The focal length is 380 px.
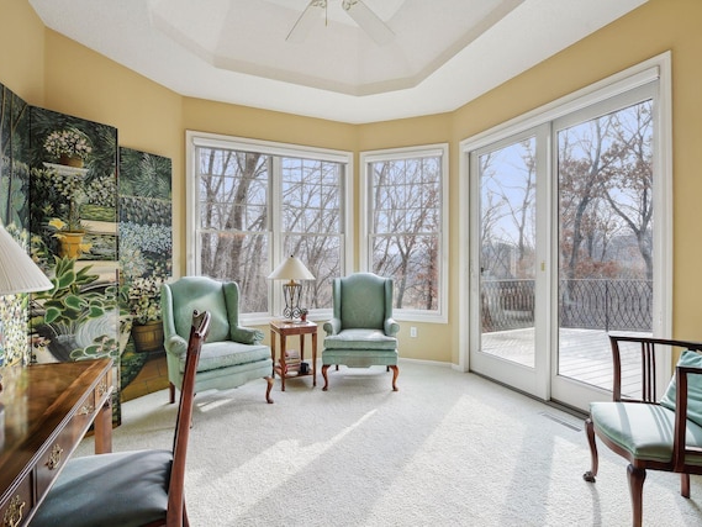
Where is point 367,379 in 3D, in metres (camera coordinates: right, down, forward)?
(0.17, 1.17, 3.79)

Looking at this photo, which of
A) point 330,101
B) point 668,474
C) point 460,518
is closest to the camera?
point 460,518

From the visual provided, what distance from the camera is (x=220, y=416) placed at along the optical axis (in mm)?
2950

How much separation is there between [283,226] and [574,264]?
9.53ft

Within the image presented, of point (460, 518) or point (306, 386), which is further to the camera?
point (306, 386)

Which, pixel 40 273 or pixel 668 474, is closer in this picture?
pixel 40 273

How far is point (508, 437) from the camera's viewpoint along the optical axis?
99.0 inches

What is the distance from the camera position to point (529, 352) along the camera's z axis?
10.9 ft

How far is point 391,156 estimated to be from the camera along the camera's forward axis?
172 inches

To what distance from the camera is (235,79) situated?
3.46m

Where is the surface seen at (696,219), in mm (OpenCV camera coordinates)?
(1985, -255, 2099)

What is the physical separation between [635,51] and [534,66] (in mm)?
849

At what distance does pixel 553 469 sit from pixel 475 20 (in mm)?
3033

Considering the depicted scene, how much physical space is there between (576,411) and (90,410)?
3.14 metres

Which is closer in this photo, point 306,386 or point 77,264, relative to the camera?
point 77,264

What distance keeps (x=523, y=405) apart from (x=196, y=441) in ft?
8.21

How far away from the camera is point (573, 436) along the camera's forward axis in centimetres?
251

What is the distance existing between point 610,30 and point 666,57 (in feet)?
1.72

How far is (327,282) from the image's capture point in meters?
4.50

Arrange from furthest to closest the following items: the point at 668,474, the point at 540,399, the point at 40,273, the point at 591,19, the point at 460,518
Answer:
the point at 540,399, the point at 591,19, the point at 668,474, the point at 460,518, the point at 40,273

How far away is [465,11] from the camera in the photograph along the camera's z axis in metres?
2.76

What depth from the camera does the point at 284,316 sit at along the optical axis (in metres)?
4.07

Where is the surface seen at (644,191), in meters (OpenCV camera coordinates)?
(1.97, -0.48, 2.47)
